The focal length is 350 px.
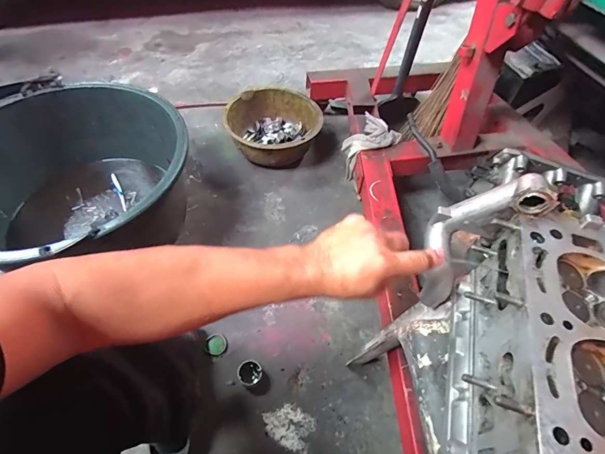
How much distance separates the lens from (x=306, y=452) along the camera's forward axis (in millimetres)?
700

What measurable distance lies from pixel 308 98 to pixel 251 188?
397mm

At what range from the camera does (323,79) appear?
3.887 ft

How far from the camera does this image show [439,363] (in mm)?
412

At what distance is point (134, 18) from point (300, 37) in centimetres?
92.9

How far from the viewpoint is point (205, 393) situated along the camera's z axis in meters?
0.754

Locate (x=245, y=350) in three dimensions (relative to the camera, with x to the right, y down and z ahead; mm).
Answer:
(-132, 287, 814)

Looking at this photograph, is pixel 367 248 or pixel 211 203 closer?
pixel 367 248

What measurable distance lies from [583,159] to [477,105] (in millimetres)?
755

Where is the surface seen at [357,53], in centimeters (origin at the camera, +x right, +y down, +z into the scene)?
(26.3, -83.7, 169.3)

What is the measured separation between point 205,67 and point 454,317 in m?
1.517

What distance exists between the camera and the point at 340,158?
3.725ft

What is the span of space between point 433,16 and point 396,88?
1.019 metres

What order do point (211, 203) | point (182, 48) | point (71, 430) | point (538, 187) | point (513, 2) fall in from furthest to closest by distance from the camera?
point (182, 48) > point (211, 203) > point (513, 2) > point (538, 187) > point (71, 430)

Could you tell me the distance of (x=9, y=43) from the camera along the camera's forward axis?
176.3 centimetres

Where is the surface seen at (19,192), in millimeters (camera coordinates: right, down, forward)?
(-845, -103, 1051)

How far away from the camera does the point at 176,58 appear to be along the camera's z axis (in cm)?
161.5

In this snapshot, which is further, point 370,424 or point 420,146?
point 420,146

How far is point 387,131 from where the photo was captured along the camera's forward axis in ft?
3.279

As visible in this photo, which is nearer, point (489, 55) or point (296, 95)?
point (489, 55)

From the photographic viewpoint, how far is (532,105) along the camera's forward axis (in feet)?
3.926

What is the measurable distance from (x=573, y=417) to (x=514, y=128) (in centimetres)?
101.0

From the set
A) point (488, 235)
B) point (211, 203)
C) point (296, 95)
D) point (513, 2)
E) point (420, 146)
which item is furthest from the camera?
point (296, 95)
